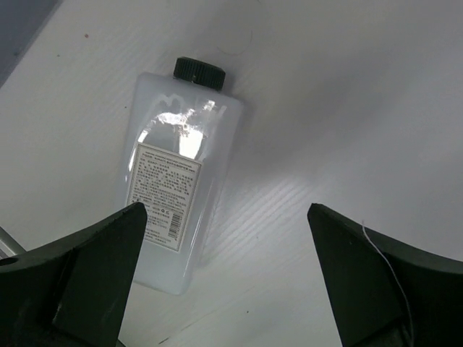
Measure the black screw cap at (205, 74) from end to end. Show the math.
Actual size ≈ 3.4 cm
Edge pixels: (176, 65), (223, 80)
Apparent size = √((223 - 176)² + (80 - 65)²) = 49 px
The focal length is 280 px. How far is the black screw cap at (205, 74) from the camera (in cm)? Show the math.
Distance from the camera = focal length × actual size / apparent size = 280 × 3.4 / 49 = 19.4 cm
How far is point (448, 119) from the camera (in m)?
0.210
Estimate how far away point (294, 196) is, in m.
0.239
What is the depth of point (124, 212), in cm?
12.8
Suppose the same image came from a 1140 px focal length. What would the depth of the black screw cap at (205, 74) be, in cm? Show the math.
Distance from the camera = focal length × actual size / apparent size = 1140 × 3.4 / 49 = 79.1 cm
